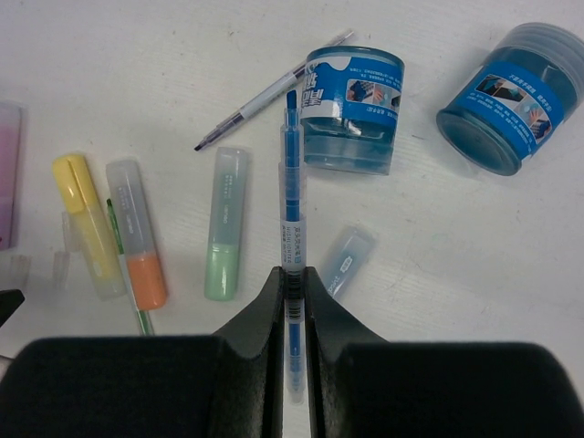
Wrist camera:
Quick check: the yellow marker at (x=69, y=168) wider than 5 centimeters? No.
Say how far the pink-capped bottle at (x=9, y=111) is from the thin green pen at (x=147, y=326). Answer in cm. 20 centimeters.
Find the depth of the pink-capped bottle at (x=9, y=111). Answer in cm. 27 centimeters.
